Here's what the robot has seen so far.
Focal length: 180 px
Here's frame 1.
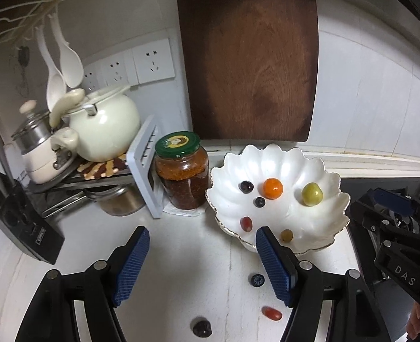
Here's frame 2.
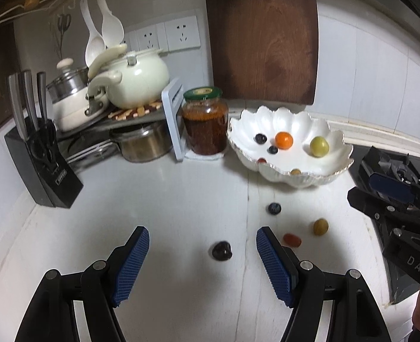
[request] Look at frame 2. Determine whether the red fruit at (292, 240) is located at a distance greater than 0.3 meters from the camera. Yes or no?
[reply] No.
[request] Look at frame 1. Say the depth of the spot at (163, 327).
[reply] 0.194 meters.
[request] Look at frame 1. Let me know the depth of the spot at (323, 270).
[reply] 0.240 meters.
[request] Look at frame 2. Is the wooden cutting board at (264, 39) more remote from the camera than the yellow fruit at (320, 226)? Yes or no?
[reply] Yes.
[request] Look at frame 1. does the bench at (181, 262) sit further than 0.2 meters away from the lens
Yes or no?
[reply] Yes.
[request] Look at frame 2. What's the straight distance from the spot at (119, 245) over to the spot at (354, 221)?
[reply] 0.419 meters.
